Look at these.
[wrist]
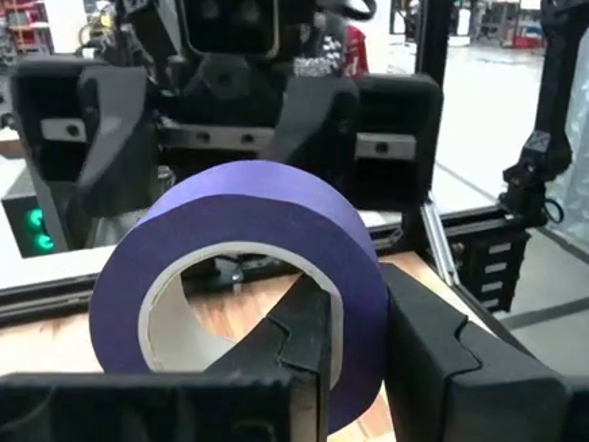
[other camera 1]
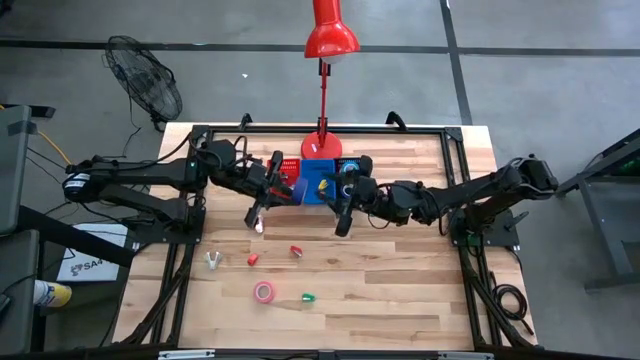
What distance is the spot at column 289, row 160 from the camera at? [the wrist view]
About 15.3 cm.
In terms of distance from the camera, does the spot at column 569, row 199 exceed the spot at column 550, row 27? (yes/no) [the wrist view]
Yes.
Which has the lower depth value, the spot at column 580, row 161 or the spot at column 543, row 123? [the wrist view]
The spot at column 543, row 123.
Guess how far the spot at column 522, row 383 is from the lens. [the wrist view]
About 4.2 cm.
